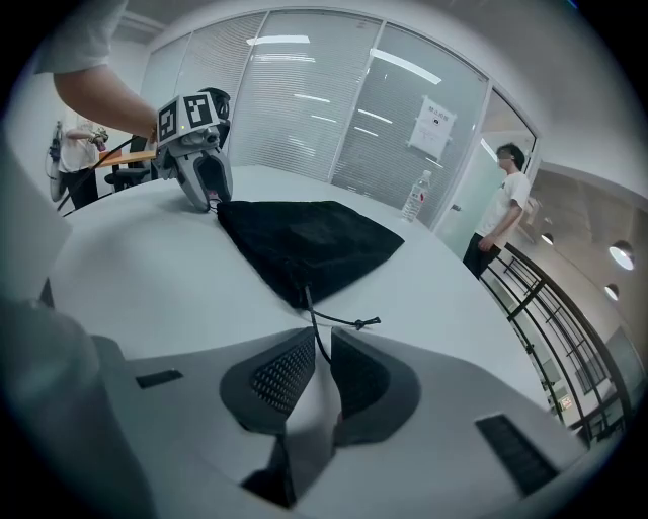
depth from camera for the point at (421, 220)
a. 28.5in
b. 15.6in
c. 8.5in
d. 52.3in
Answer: d.
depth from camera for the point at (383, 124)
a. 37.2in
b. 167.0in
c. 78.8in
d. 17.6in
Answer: a.
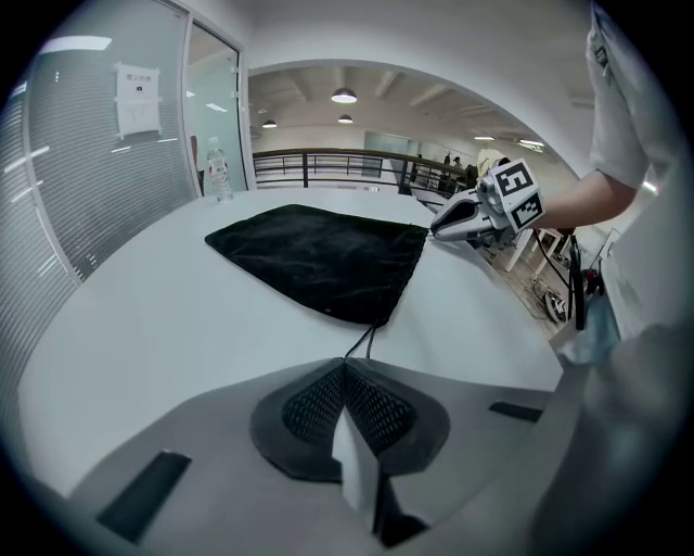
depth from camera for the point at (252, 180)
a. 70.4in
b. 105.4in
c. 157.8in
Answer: a.
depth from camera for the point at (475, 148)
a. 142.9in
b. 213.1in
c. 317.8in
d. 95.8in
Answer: a.
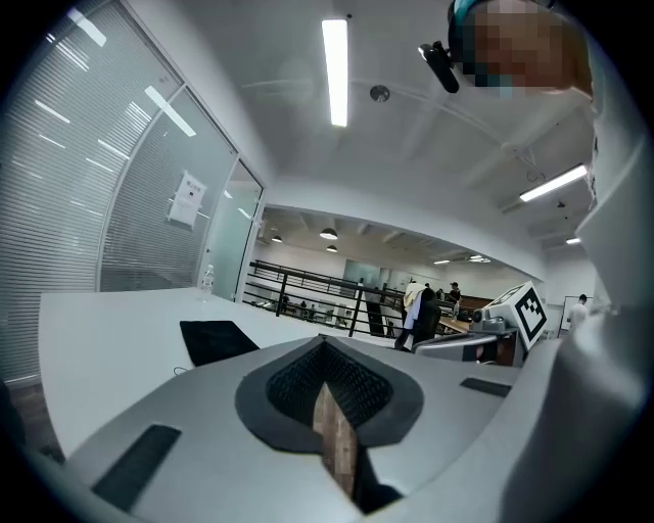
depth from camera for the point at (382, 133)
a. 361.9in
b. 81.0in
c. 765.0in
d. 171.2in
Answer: b.
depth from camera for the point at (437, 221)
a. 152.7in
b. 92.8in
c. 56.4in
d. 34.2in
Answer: b.
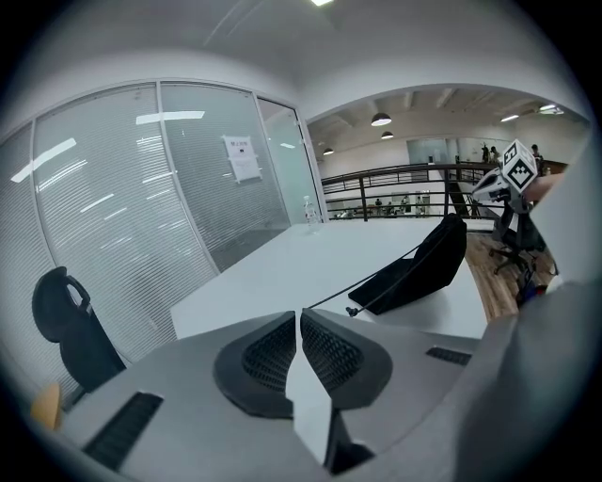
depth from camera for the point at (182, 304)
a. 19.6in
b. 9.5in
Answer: a.
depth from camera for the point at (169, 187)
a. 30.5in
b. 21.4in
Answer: a.
